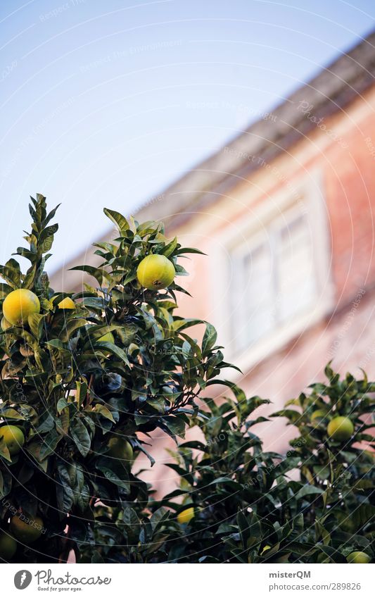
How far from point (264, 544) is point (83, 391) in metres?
0.87

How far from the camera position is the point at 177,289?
2.67 metres

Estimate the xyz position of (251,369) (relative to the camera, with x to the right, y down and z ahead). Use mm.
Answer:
(543, 597, 6277)

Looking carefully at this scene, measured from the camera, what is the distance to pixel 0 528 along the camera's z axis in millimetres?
2414

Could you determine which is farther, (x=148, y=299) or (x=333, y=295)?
(x=333, y=295)

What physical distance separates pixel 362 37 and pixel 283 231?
64.8 inches

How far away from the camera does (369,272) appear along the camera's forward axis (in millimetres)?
5633

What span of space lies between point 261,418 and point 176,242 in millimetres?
944

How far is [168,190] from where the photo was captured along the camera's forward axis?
658 centimetres

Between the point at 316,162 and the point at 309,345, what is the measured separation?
154 centimetres

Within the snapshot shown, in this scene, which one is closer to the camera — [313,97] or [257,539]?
[257,539]

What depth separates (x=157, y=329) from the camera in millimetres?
2551

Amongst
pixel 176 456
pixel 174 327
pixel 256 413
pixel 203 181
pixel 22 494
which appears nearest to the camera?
pixel 22 494

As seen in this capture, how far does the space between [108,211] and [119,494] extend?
39.2 inches

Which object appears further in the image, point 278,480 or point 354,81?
point 354,81

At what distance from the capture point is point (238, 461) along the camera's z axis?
3.11m

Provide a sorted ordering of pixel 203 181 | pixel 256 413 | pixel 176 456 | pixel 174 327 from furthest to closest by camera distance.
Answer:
pixel 203 181 → pixel 256 413 → pixel 176 456 → pixel 174 327

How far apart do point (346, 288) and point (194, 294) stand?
1.75 m

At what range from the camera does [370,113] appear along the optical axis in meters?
5.83

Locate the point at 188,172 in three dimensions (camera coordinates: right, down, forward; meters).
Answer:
(0.01, -1.14, 6.70)

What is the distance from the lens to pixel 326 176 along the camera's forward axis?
611cm

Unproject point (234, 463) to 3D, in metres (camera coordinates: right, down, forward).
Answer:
(0.20, 0.69, 3.10)

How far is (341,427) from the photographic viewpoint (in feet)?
11.0
